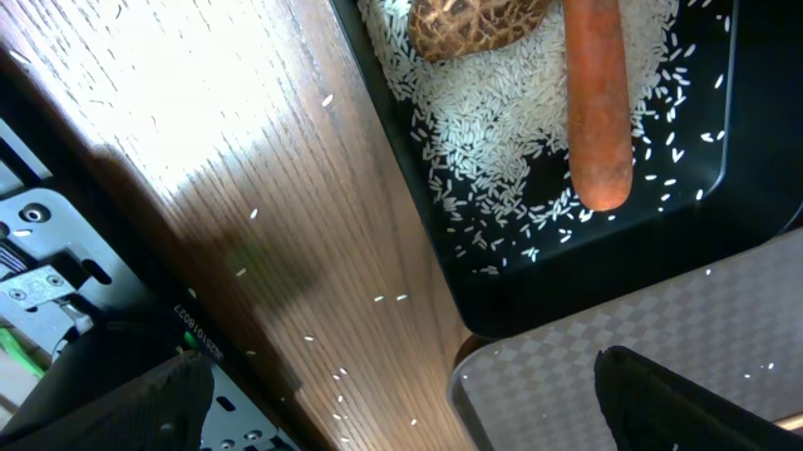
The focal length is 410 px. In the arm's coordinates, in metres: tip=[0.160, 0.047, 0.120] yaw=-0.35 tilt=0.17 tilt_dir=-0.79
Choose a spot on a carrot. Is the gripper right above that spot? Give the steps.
Carrot: at (600, 152)
Spot straight below the gripper: (363, 162)
Gap right in the image ≈ 0.108 m
Gap up in the image ≈ 0.013 m
Image right, in the arm's axes = (cos(yaw), sin(yaw)) = (cos(-0.35), sin(-0.35)) = (0.939, -0.343)
Image up, in the arm's axes = (-sin(yaw), cos(yaw)) = (0.343, 0.939)
Move = gap right × image right + gap up × image up = 0.108 × (0.939, -0.343) + 0.013 × (0.343, 0.939) = (0.106, -0.025) m
New position = tip + move = (0.160, 0.047) + (0.106, -0.025) = (0.266, 0.022) m
Distance to move = √(0.106² + (-0.025)²) = 0.109 m
Lined up (within 0.02 m)? 0.109 ≥ 0.02, so no
